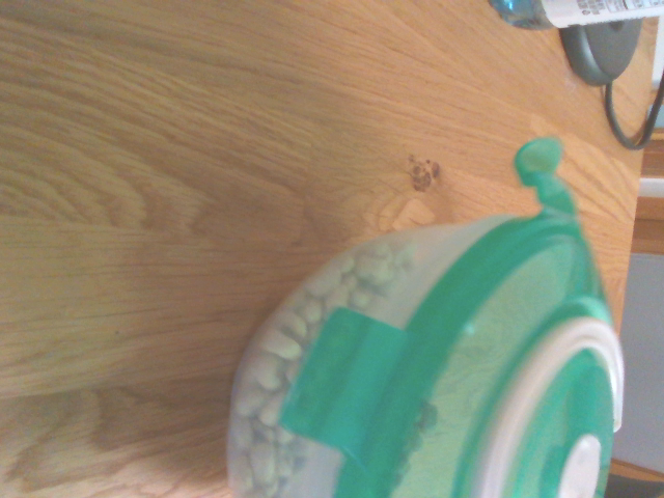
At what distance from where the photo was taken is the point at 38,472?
0.183 metres

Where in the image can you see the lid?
(498, 363)

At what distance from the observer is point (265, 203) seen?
9.19 inches

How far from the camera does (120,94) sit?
0.615 ft

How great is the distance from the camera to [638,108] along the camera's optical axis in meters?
0.538

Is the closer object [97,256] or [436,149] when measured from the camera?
[97,256]

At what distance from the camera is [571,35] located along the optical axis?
402mm

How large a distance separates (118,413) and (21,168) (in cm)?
8.1

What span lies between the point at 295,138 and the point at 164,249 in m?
0.069

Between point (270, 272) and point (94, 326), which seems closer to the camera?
point (94, 326)

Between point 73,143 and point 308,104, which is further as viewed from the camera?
point 308,104

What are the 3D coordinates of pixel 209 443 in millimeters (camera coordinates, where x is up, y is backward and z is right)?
(-72, -227, -45)

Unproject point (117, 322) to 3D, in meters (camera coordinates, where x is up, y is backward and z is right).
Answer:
(-0.024, -0.195, -0.066)

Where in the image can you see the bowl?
(301, 332)

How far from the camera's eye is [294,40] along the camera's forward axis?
0.773ft

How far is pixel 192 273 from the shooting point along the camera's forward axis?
0.699 ft

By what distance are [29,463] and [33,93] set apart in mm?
103

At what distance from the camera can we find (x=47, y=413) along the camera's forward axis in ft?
0.598

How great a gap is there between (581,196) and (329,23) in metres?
0.284
